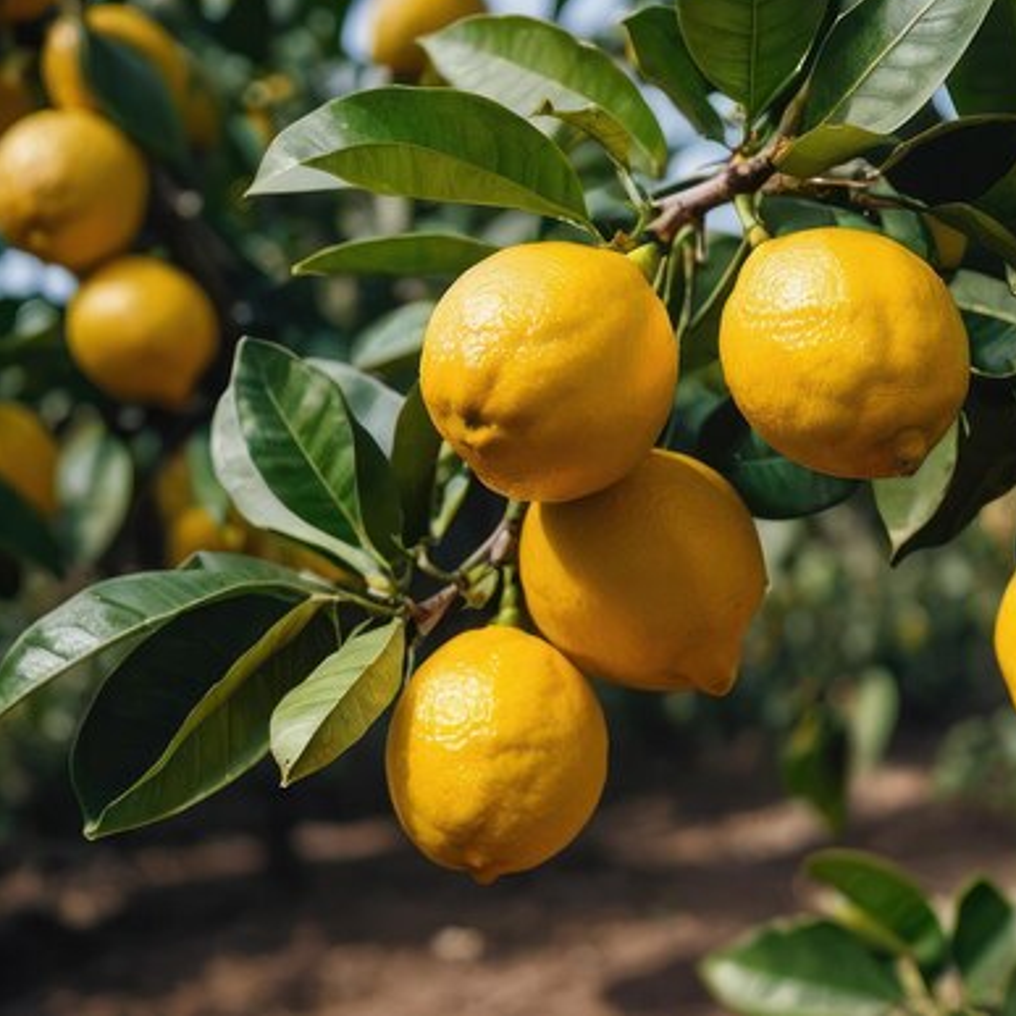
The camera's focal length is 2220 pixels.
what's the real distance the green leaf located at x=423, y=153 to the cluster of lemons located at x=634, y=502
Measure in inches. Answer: roughly 4.5 in
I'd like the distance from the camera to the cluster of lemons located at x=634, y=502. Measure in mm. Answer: About 633 mm.
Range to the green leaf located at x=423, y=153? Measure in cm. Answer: About 61.3 cm.
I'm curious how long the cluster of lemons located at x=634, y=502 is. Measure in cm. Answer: That's around 20.1 cm.
